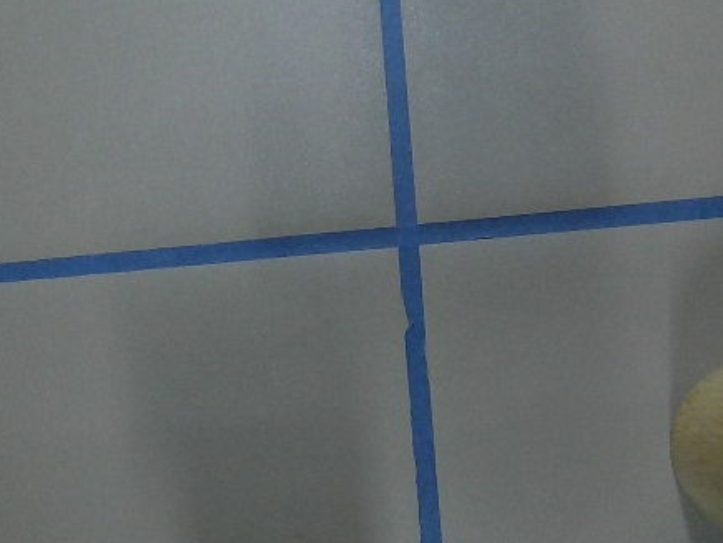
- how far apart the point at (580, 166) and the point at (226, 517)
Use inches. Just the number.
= 9
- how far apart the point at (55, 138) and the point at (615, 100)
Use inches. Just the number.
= 11
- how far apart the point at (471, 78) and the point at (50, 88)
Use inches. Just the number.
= 8
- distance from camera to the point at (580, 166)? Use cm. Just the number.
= 36
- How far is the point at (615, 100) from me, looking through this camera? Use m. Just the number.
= 0.36
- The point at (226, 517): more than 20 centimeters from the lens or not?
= Yep
